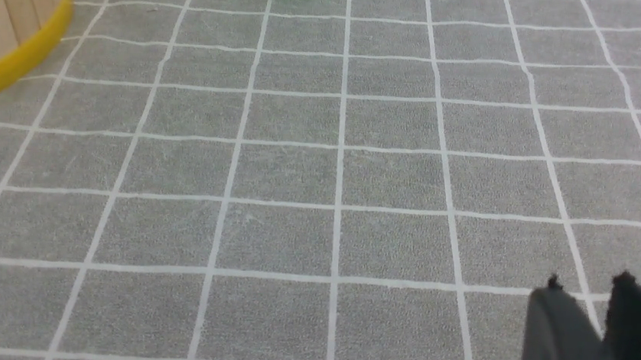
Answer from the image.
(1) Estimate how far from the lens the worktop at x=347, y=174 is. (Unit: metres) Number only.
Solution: 0.254
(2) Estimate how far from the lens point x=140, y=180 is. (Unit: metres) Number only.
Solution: 0.251
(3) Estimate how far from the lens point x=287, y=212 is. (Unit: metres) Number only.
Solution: 0.240
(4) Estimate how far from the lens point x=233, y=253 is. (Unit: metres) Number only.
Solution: 0.226
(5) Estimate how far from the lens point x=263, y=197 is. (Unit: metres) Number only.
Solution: 0.245
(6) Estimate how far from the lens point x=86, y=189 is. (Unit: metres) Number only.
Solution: 0.247
